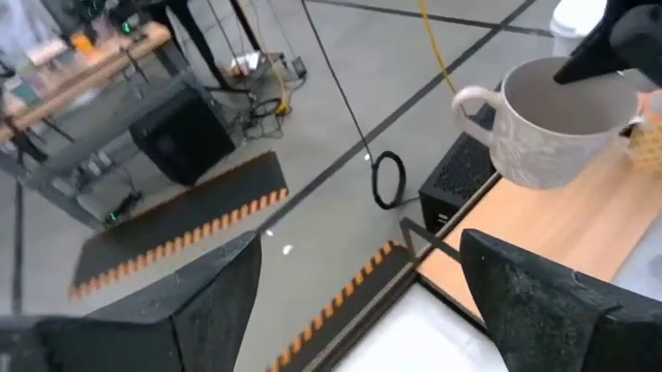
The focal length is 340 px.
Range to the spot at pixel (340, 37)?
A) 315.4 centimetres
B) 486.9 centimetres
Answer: A
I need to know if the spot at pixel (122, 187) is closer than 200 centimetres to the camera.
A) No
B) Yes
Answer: A
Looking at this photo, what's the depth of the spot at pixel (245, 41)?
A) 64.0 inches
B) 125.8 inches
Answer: B
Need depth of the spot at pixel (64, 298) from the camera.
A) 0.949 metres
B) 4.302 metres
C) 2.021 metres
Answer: C
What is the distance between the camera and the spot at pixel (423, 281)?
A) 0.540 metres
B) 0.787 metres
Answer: A
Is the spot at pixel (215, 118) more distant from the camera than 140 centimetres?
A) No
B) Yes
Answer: B
